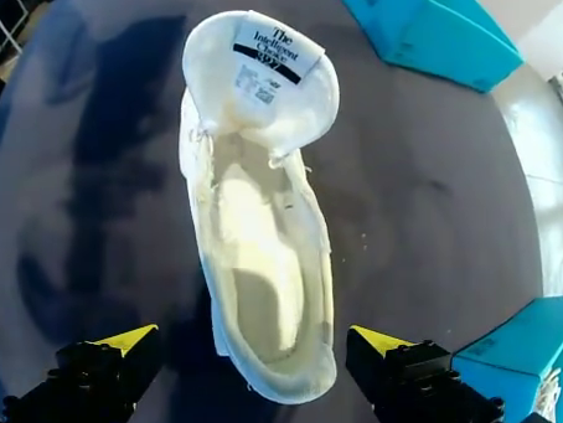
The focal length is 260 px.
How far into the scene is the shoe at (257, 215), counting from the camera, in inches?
9.2

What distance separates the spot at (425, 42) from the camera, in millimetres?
278

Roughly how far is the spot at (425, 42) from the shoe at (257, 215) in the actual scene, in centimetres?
34.7

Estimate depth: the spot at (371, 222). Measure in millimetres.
259

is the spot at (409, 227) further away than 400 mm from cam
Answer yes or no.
no

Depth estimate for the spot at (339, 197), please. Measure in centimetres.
25.9

